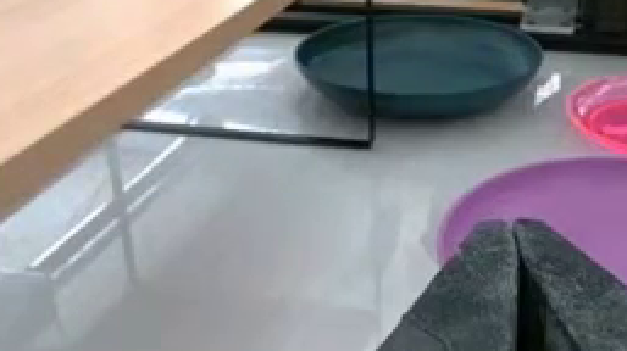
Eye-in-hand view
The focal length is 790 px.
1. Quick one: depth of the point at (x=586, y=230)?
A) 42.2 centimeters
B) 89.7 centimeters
A) 42.2 centimeters
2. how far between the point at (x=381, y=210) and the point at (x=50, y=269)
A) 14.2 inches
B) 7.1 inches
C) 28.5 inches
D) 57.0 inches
B) 7.1 inches
